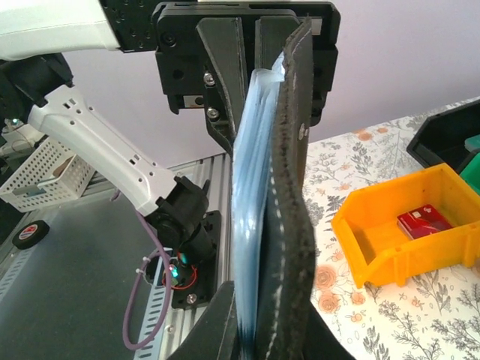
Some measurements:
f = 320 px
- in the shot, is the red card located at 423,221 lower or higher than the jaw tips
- higher
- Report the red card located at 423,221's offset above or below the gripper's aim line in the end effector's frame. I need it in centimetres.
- down 17.6 cm
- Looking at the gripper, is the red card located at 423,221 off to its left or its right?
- right
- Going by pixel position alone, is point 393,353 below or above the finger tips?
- below
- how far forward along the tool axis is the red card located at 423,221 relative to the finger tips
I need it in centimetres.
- roughly 32.7 cm
